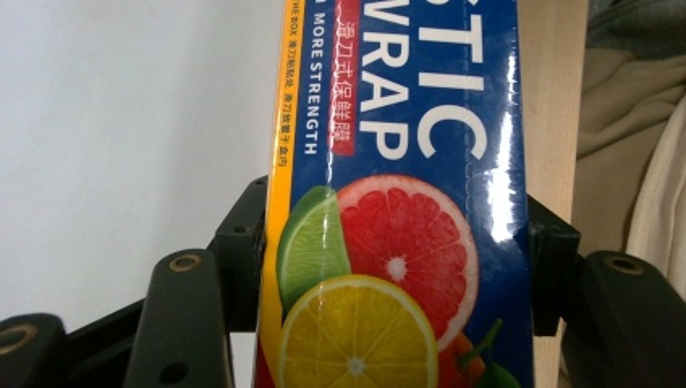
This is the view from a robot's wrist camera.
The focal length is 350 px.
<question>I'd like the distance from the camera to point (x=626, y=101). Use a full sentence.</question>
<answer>The camera sees point (x=626, y=101) at a depth of 222 millimetres.</answer>
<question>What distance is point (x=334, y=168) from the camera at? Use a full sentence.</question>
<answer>From where the picture was taken, point (x=334, y=168) is about 78 millimetres away.</answer>
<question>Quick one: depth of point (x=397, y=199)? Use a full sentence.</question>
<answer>From the viewpoint of this photo, point (x=397, y=199) is 76 millimetres away.</answer>
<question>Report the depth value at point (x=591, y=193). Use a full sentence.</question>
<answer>The distance between the camera and point (x=591, y=193) comes out to 211 millimetres.</answer>
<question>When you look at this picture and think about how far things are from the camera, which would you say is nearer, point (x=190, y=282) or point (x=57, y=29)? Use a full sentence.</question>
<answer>Looking at point (x=190, y=282) and point (x=57, y=29), the camera sits closer to point (x=190, y=282).</answer>
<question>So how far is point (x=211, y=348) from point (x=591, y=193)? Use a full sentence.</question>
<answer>The vector from point (x=211, y=348) to point (x=591, y=193) has a length of 234 millimetres.</answer>
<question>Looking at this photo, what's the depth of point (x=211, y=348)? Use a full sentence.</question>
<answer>The distance from the camera to point (x=211, y=348) is 51 millimetres.</answer>
